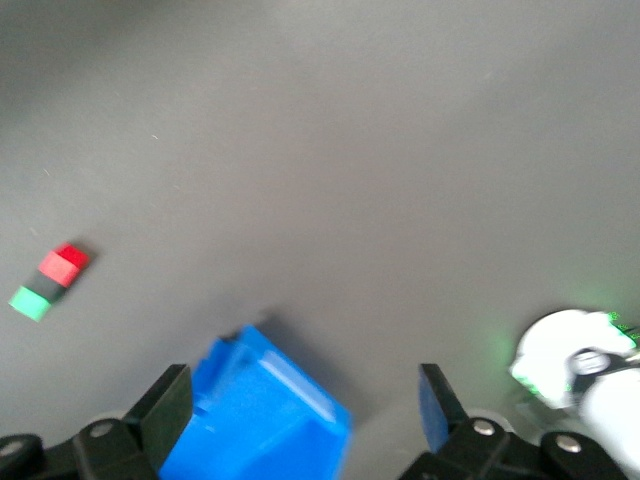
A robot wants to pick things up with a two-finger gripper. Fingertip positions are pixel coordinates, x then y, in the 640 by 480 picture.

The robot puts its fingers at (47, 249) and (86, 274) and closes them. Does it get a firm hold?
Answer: Yes

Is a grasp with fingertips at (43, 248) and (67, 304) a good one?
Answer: No

